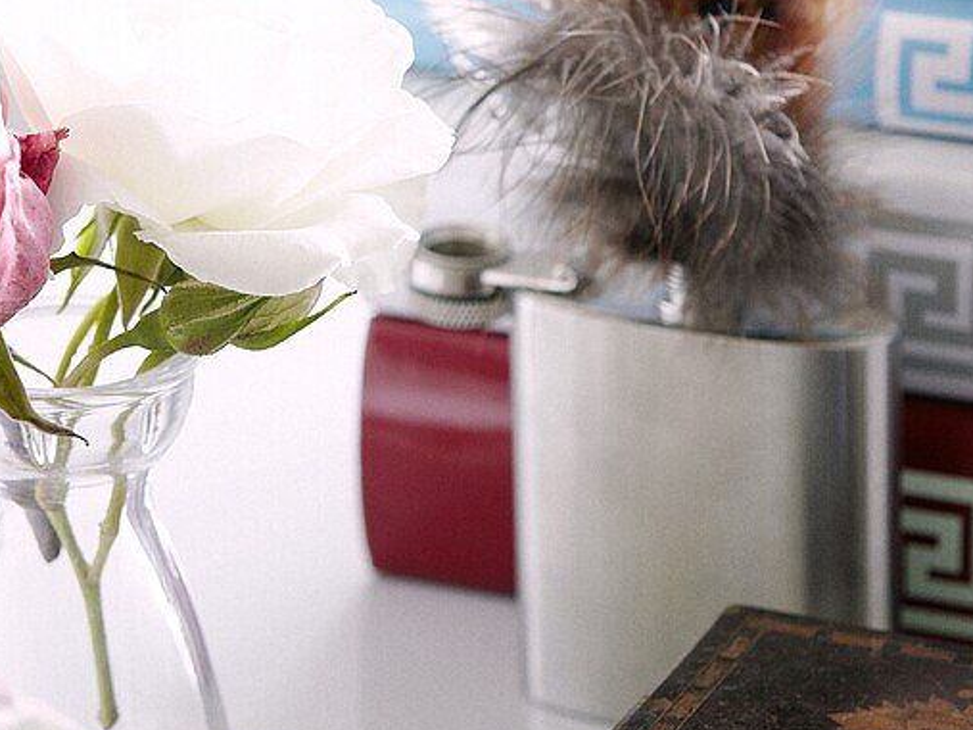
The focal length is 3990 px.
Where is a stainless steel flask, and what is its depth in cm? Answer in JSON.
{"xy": [678, 473], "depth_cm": 83.1}
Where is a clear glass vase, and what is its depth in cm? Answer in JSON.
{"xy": [79, 692], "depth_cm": 77.1}
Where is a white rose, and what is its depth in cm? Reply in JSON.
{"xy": [215, 100], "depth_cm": 71.0}
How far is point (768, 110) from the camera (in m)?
0.80
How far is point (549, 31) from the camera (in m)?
0.82
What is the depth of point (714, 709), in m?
0.75
